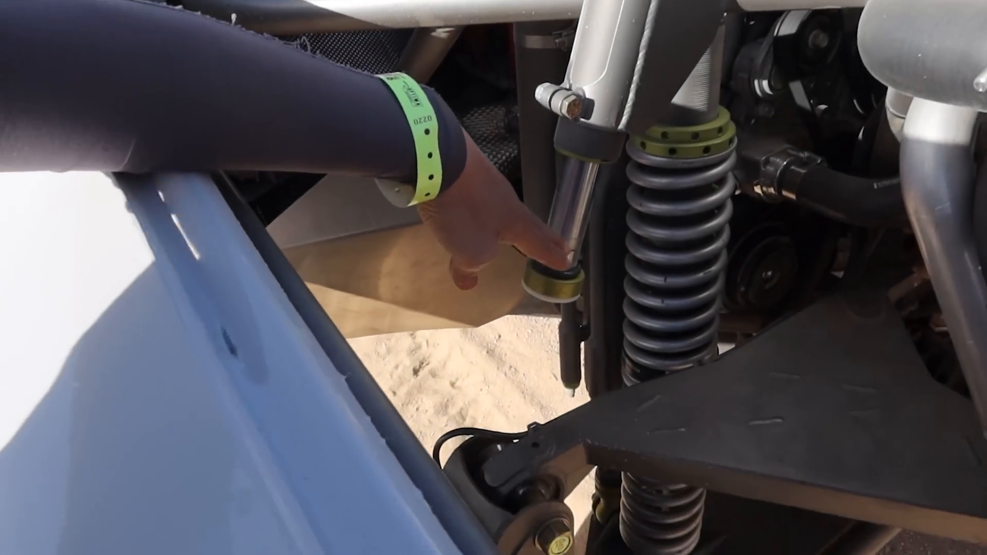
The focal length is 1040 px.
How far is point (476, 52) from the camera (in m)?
1.375
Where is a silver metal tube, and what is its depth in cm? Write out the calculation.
Position in the image: (573, 203)
Edge pixels: (569, 266), (580, 160)
Size in pixels = sqrt((580 - 569)^2 + (266 - 160)^2) = 107 px
Real size: about 9.7 cm
Depth = focal length * real size / size in pixels = 1040 * 9.7 / 107 = 94.3 cm
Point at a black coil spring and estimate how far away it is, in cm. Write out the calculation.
Position in the image: (675, 260)
Edge pixels: (661, 374), (689, 159)
Size in pixels = sqrt((689 - 661)^2 + (374 - 159)^2) = 217 px
Real size: about 20.6 cm
Depth = focal length * real size / size in pixels = 1040 * 20.6 / 217 = 98.7 cm
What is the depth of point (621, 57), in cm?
81.4
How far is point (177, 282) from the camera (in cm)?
68.3
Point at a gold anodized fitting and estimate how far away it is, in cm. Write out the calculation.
Position in the image: (690, 139)
Edge pixels: (635, 143), (736, 131)
Size in pixels = sqrt((736 - 635)^2 + (143 - 131)^2) = 102 px
Real size: about 9.1 cm
Depth = focal length * real size / size in pixels = 1040 * 9.1 / 102 = 92.8 cm
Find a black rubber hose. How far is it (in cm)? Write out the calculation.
Position in the image: (849, 197)
Edge pixels: (782, 183), (904, 208)
Size in pixels = sqrt((904 - 782)^2 + (208 - 183)^2) = 125 px
Real size: about 11.8 cm
Depth = focal length * real size / size in pixels = 1040 * 11.8 / 125 = 98.2 cm
